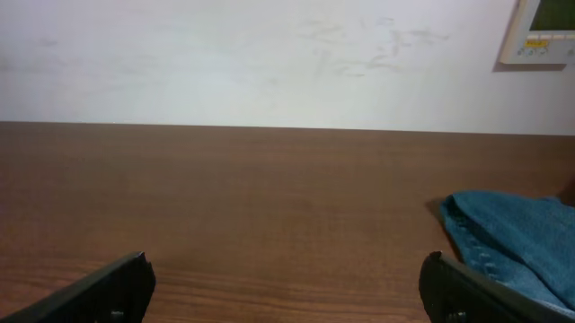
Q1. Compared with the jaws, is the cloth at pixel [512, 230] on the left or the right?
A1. Looks like right.

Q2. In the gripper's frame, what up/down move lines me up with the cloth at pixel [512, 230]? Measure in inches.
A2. Move 5.0 inches down.

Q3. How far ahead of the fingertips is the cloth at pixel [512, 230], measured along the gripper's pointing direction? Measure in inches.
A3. Something like 7.2 inches.

